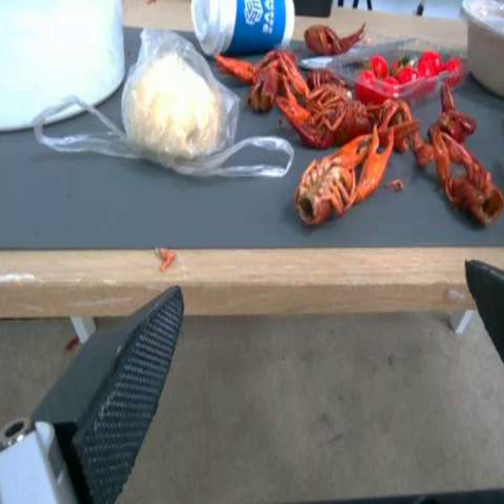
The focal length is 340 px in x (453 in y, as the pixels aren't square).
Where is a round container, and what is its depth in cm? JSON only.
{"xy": [232, 26], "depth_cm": 41.9}
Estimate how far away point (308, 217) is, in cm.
24.0
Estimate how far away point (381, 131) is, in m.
0.31
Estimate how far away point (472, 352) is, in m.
1.24
